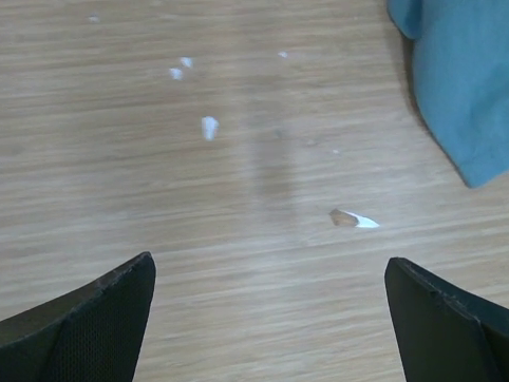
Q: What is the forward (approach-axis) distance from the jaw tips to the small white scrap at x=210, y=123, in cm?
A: 14.9
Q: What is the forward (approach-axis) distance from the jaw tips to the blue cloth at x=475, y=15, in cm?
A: 17.8
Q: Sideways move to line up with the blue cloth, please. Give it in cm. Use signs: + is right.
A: +12.6
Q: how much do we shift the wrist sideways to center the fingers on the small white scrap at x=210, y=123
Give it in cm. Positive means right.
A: -4.5
